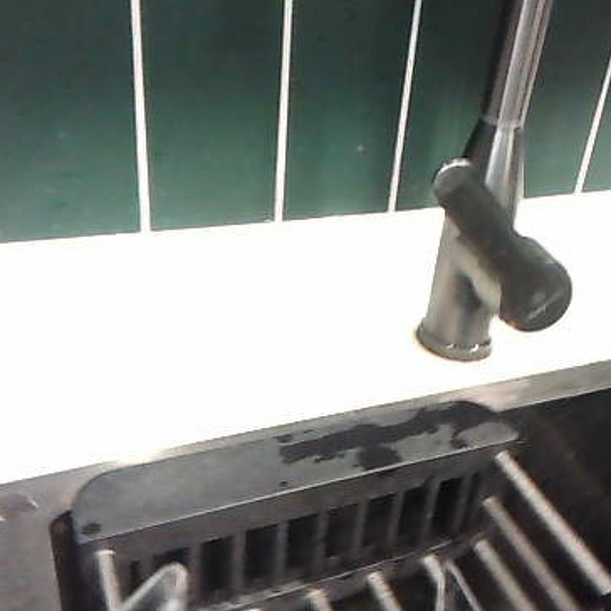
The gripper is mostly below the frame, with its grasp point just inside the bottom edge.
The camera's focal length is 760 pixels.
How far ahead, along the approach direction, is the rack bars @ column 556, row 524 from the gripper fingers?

Still 19.0 cm.

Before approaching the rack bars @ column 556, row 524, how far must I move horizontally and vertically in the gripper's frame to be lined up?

You'd move 8.6 cm to the right and 18.3 cm down.

